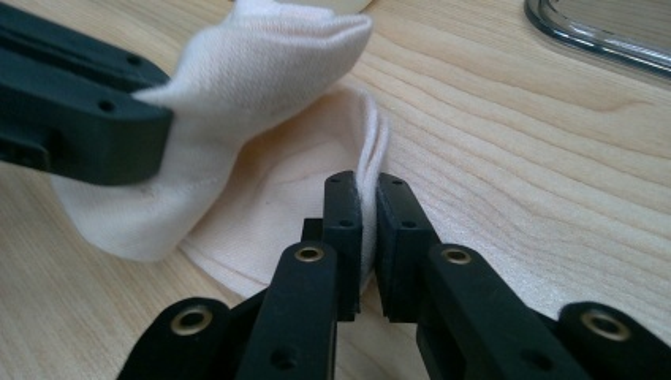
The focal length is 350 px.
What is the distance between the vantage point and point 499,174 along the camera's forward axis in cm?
11.9

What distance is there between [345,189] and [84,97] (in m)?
0.06

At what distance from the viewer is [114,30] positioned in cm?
20.1

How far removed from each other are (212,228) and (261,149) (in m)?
0.03

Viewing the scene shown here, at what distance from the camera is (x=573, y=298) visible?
0.10 meters

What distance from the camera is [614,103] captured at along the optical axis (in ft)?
0.42

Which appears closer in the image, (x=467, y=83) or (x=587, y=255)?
(x=587, y=255)

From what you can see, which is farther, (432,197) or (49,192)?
(49,192)

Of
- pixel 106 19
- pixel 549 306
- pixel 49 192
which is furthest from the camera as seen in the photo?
pixel 106 19

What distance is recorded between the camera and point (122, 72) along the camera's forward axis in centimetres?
7.3

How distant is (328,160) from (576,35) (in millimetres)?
124

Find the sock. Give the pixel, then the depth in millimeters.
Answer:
(269, 102), 77 millimeters

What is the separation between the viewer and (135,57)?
0.08 m

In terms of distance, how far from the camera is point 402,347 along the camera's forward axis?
0.10 meters

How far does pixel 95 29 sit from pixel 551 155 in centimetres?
24.9

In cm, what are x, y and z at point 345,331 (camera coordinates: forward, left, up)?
(10.0, -0.3, -4.1)

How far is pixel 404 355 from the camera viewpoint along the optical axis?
0.10 meters

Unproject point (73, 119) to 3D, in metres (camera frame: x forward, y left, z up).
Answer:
(0.065, 0.050, 0.013)
